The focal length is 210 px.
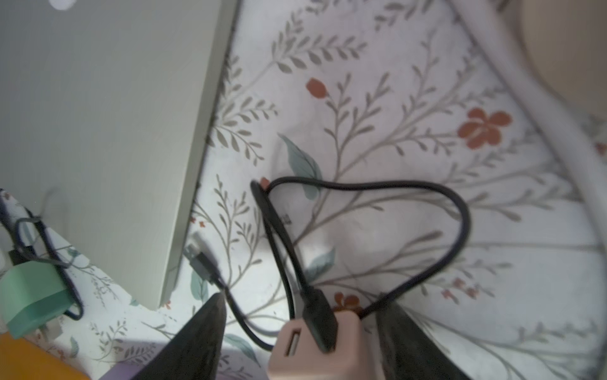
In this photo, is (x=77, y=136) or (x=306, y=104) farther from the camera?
(x=77, y=136)

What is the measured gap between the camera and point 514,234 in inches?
3.06

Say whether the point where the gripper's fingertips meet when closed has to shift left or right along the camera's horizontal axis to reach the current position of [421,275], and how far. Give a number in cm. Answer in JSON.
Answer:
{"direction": "right", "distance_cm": 5.1}

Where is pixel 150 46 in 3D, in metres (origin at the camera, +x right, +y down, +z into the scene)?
(-0.073, -0.064, 0.104)

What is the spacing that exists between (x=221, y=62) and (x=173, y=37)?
25 mm

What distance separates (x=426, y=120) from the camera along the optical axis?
8.2 cm

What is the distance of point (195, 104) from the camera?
10.0cm

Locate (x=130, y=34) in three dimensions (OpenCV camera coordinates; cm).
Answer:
(-8.6, -7.1, 10.7)

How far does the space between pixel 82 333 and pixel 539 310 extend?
0.320m

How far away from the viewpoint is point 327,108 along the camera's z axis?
0.305ft

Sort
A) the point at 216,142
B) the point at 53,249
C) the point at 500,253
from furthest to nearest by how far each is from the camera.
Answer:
the point at 53,249
the point at 216,142
the point at 500,253

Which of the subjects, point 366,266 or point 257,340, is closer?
point 366,266

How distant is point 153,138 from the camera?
0.365 ft

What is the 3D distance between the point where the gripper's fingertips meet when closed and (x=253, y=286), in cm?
3.8

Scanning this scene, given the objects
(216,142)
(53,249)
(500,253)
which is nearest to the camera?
(500,253)

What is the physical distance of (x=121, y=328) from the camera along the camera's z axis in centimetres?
17.1

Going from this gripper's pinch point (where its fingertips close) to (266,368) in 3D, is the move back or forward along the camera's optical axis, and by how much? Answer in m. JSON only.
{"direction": "forward", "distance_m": 0.031}

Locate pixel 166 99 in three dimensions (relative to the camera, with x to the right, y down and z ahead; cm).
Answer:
(-6.6, -4.0, 10.5)

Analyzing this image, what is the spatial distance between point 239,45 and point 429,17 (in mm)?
80

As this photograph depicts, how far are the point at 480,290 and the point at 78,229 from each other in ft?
0.775

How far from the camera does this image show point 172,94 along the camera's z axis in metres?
0.103

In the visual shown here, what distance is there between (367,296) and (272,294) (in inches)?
2.00

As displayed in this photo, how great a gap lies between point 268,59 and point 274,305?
118 millimetres

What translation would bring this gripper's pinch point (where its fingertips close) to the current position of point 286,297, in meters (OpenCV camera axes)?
(-0.008, 0.005, 0.019)

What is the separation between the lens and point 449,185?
0.082m

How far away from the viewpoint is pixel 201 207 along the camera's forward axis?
0.409 ft

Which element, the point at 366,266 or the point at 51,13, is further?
the point at 51,13
